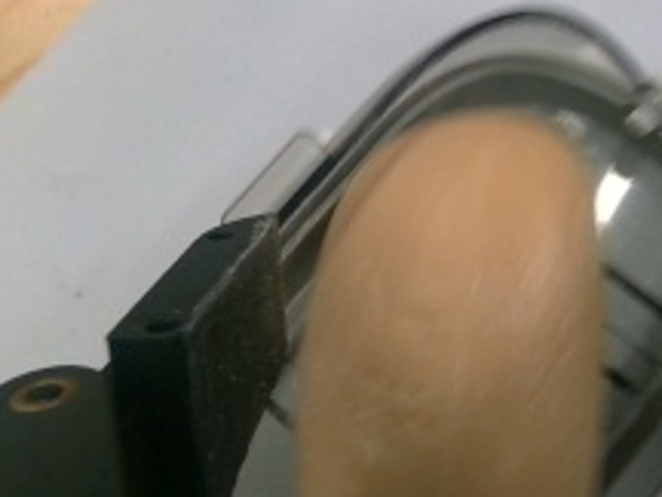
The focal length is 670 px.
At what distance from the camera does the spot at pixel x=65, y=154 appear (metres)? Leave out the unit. 0.192
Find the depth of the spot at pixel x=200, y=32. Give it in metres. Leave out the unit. 0.191
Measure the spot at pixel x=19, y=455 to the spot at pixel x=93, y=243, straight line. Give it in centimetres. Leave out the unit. 12.7
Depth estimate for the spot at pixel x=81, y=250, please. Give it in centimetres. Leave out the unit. 18.6
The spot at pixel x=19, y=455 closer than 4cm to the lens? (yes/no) no
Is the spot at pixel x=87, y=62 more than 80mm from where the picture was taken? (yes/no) yes
